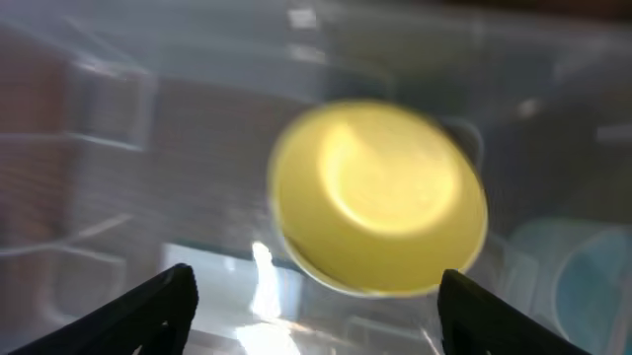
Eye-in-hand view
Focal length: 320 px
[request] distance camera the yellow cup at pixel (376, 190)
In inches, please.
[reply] 7.5 in
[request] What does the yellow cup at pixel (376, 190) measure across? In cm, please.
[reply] 12.5 cm
